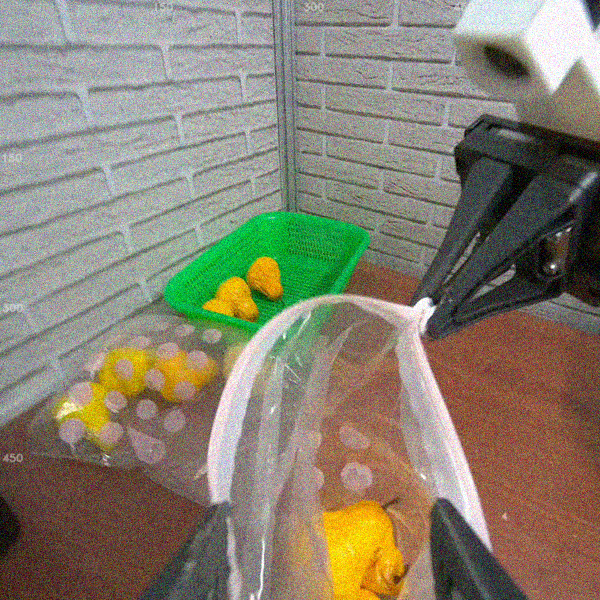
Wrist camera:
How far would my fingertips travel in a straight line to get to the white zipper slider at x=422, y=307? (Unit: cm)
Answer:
Roughly 10.0 cm.
